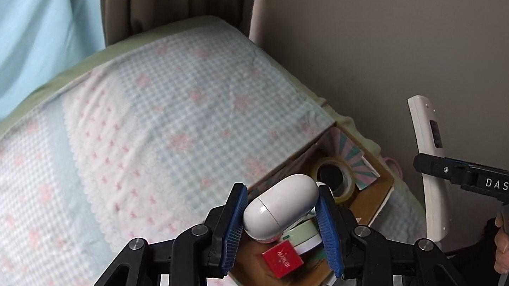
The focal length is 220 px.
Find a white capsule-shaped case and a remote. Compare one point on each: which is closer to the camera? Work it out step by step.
White capsule-shaped case: pixel (281, 206), depth ≈ 10.2 cm
Remote: pixel (436, 207), depth ≈ 16.4 cm
Compare the depths: 10.2 < 16.4
Closer: white capsule-shaped case
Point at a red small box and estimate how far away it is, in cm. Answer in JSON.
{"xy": [282, 259], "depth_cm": 24.9}
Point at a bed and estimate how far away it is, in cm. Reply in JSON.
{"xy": [140, 138], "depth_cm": 37.5}
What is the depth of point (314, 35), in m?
0.676
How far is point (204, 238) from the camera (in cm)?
6.9
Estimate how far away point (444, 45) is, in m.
0.406
